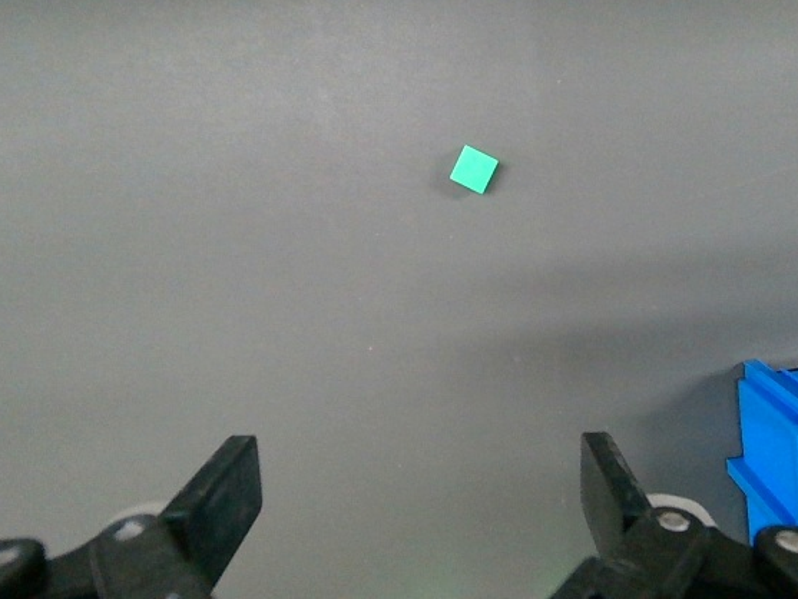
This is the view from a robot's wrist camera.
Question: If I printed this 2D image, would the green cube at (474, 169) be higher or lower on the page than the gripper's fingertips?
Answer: The green cube at (474, 169) is higher in the 2D image.

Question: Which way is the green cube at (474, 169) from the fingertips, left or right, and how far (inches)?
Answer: 1.1 in right.

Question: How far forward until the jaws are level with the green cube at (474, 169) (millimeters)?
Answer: About 392 mm along the axis.

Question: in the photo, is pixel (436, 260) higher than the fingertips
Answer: Yes.

